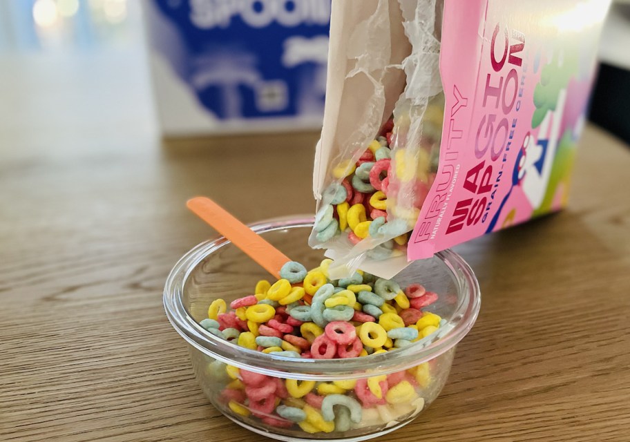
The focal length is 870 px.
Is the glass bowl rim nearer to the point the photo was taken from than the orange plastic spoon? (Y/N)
Y
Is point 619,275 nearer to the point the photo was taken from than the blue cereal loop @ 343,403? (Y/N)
N
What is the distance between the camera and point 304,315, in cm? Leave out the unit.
42.7
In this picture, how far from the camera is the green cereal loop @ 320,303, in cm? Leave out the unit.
42.3
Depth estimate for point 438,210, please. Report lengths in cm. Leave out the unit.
43.3
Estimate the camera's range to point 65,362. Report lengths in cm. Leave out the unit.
45.8
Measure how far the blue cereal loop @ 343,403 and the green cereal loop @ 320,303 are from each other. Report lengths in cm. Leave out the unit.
5.4
